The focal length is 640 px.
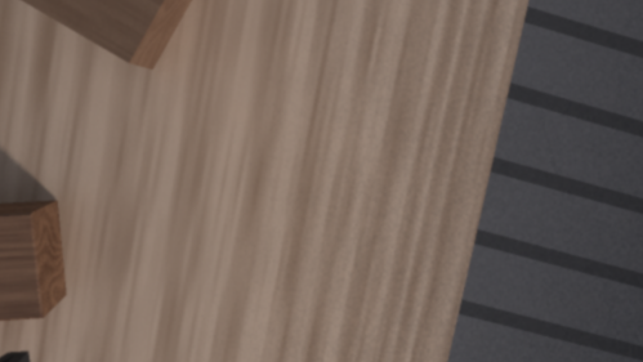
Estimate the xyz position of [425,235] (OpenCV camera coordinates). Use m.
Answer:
(0.033, 0.017, 0.205)

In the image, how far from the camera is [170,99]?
193 mm

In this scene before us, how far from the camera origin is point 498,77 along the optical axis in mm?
201

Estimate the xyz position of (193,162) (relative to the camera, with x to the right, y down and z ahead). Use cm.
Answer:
(-3.9, -0.6, 19.6)

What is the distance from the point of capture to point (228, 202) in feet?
0.650

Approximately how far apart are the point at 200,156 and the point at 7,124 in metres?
0.058

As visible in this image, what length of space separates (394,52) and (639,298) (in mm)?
115

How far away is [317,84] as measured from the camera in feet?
0.644

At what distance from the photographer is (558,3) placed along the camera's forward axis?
200mm

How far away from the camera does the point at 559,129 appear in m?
0.205

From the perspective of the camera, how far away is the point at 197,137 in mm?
195

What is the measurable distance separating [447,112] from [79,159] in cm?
11.4

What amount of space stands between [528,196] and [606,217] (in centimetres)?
2.7

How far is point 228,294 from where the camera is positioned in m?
0.202

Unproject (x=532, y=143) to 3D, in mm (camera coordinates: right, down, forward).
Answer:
(67, -12, 205)

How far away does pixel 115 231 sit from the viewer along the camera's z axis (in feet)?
0.643
